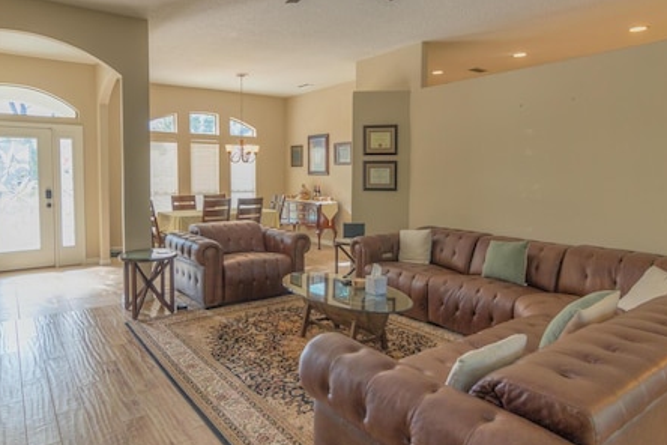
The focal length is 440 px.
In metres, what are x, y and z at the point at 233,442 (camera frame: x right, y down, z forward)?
(-0.53, 1.14, 2.32)

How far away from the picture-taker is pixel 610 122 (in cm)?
385

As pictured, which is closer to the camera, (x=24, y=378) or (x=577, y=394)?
(x=577, y=394)

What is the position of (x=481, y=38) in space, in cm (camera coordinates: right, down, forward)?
(168, -212, 517)

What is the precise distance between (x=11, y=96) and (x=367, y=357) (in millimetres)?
6380

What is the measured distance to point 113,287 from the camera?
17.0ft

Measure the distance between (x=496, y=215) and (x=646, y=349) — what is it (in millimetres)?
3229

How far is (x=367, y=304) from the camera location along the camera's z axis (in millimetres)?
3238

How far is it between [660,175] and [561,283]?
1111mm

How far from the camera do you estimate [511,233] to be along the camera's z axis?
4.63 m

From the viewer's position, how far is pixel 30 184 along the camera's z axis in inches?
232

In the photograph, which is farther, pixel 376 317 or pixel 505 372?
pixel 376 317

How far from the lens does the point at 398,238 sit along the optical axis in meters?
4.84

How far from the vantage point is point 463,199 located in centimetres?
504

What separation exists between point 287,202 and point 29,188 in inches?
165

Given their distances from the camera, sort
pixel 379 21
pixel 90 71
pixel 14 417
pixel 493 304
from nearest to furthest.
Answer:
pixel 14 417 < pixel 493 304 < pixel 379 21 < pixel 90 71

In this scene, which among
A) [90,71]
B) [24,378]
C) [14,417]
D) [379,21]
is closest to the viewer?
[14,417]

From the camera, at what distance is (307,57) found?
6010 mm

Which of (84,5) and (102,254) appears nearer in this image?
(84,5)

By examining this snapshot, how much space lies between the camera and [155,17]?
426 cm

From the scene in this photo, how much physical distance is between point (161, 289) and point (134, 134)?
162 cm

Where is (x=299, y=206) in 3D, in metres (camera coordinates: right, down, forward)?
(-0.65, -0.30, 8.25)

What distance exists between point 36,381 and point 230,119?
21.4ft
